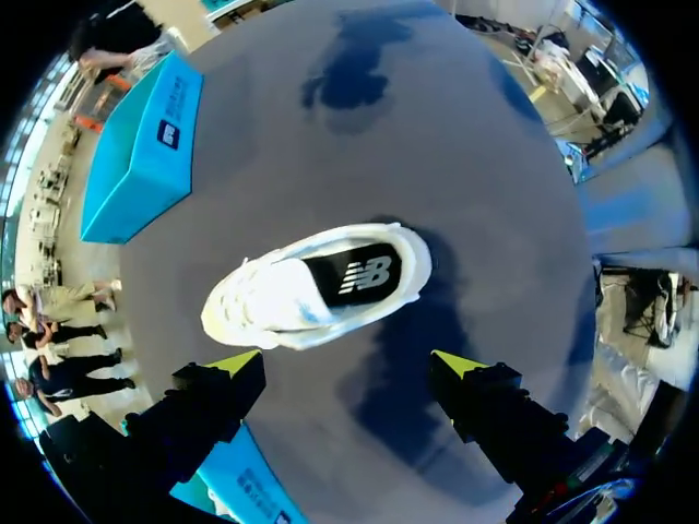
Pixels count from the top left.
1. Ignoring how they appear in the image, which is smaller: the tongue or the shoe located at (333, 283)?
the tongue
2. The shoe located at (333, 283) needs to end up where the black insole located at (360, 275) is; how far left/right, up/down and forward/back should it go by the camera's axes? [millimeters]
right: 28 mm, then up: 8 mm, then back: 5 mm
